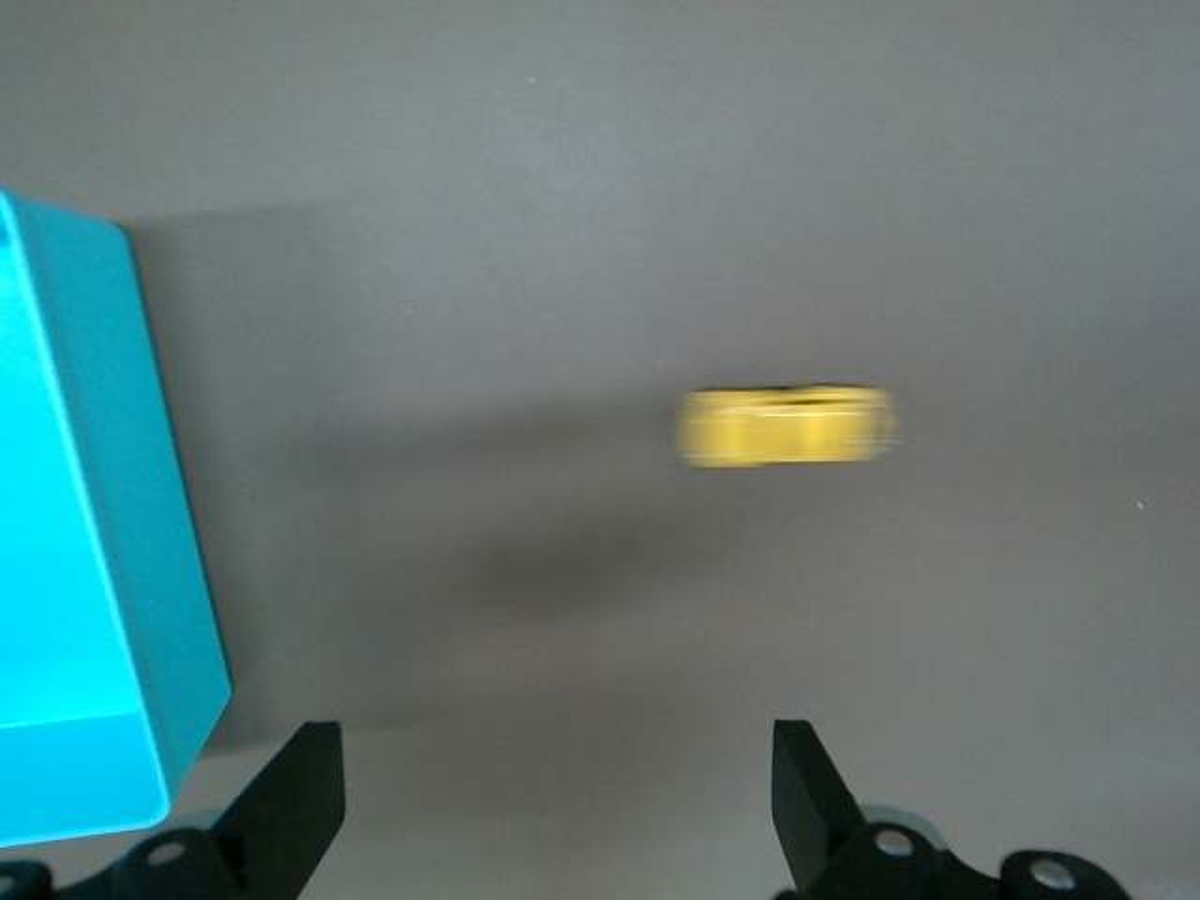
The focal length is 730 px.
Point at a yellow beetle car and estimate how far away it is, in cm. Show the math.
Position in the image: (818, 422)
Endpoints: (680, 430), (896, 420)
Size in pixels = sqrt((896 - 680)**2 + (430 - 420)**2) = 216 px
Real size ~ 13.8 cm
Distance = focal length * real size / size in pixels = 730 * 13.8 / 216 = 46.6 cm
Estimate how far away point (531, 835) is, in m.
0.52
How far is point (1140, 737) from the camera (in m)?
0.54
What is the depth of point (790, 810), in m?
0.13
